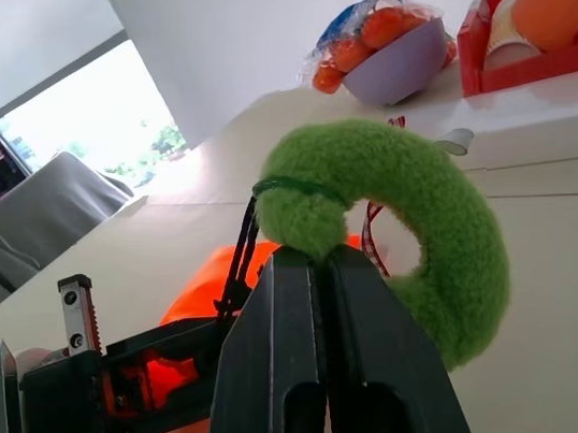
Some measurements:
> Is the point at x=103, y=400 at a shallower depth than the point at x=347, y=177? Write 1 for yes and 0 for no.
0
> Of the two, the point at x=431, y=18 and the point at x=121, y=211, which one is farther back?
the point at x=121, y=211
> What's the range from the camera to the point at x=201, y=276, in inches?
approx. 13 in
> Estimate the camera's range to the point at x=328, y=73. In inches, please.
approx. 21 in
